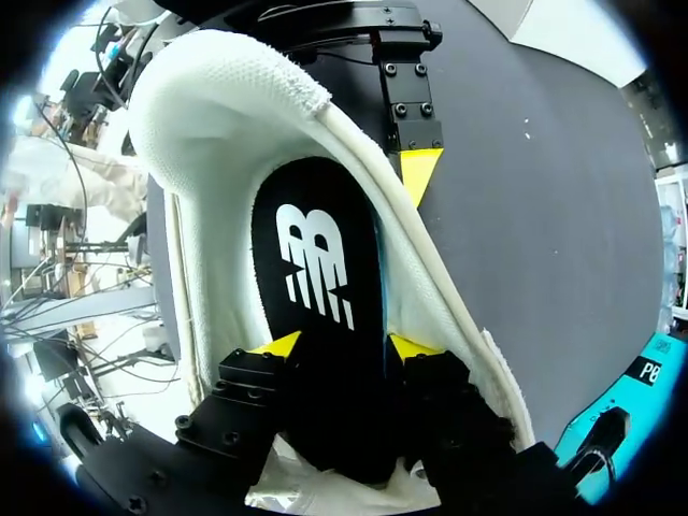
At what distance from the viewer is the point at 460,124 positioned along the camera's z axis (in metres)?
0.118

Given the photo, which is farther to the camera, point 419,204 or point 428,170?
point 419,204

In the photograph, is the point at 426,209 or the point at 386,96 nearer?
the point at 386,96

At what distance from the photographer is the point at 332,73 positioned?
0.131 metres

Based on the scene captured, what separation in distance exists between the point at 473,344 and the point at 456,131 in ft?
0.409

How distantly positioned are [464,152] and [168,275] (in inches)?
10.08

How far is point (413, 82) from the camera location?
3.05 inches

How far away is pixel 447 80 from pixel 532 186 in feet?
0.317

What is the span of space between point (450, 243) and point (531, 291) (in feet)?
0.232

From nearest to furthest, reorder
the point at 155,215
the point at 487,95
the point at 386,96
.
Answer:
the point at 386,96 → the point at 487,95 → the point at 155,215

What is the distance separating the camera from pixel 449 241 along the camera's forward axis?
12.2cm

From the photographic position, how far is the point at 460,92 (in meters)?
0.117

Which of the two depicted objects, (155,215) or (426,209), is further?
(155,215)

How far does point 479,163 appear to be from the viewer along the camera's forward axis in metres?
0.117

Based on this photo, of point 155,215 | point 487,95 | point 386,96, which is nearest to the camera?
point 386,96

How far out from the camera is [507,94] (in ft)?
0.358

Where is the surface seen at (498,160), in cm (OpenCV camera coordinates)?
(9.9, -6.0, 11.5)

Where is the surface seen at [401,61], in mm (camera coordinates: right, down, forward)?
(25, -86, 73)

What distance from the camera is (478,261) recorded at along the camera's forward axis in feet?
0.392

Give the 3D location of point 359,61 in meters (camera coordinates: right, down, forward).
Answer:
(0.010, -0.146, 0.127)

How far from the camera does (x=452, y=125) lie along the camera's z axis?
4.70 inches

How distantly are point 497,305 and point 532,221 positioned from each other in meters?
0.061

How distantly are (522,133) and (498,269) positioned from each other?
10.2 centimetres
